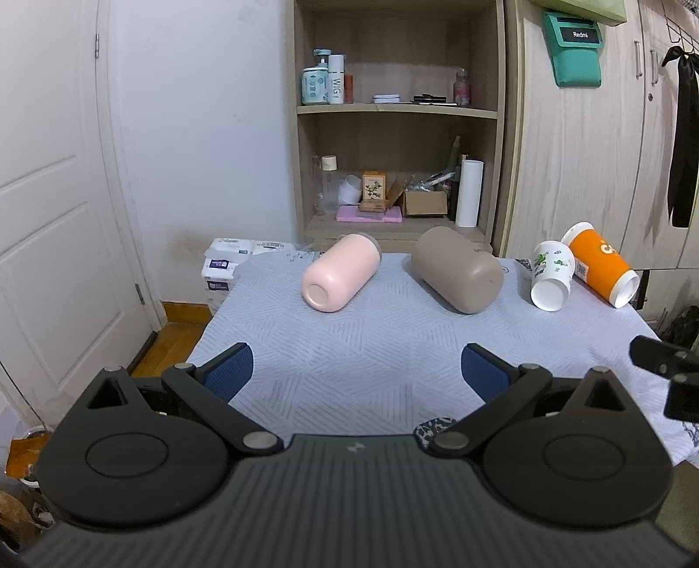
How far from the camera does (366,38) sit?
76.8 centimetres

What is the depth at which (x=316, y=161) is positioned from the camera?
837mm

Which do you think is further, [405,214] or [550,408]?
[405,214]

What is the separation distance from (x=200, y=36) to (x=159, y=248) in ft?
2.912

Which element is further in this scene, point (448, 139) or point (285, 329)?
point (448, 139)

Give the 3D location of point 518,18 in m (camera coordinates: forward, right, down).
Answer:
(0.462, 0.345, -0.525)

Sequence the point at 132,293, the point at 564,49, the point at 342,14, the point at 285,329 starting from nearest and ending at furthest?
the point at 285,329, the point at 564,49, the point at 342,14, the point at 132,293

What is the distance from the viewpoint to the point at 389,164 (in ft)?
3.116

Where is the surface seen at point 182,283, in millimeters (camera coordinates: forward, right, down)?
(1319, -765, 65)

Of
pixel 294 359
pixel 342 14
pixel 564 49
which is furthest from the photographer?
pixel 342 14

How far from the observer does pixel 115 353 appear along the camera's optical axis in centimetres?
104.0

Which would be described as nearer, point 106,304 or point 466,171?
point 466,171

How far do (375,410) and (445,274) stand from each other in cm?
17.4

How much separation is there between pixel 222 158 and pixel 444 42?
83.7 centimetres

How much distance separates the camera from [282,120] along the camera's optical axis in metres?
0.980

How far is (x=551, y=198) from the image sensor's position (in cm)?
63.3

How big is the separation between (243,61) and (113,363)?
4.080 ft

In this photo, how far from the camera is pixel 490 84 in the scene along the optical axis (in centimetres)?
63.1

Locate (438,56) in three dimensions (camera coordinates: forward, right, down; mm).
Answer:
(777, 248, -620)

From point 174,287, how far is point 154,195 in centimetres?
43.5

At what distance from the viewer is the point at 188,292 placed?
134.0 cm

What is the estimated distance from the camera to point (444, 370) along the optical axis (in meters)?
0.286

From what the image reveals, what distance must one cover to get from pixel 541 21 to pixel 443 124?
462mm
